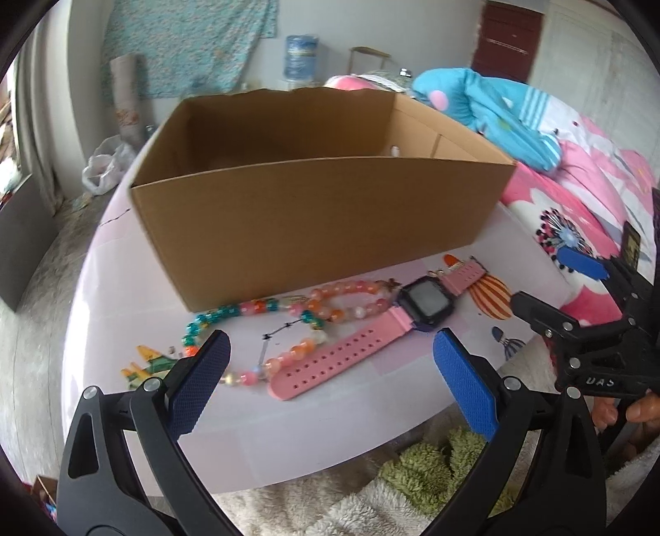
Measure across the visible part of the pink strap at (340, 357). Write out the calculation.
Physical size: about 1.9 cm
Opposite edges: (333, 344), (347, 368)
Apparent size = sqrt((347 - 333)^2 + (368 - 344)^2) = 28 px
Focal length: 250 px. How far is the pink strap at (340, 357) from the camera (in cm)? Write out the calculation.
Depth = focal length * physical size / apparent size = 250 * 1.9 / 28 = 17.0 cm
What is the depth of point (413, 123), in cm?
27.4
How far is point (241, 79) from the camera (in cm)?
148.9
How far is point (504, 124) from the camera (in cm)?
43.7
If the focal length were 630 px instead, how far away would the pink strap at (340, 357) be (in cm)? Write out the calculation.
Depth = focal length * physical size / apparent size = 630 * 1.9 / 28 = 42.8 cm
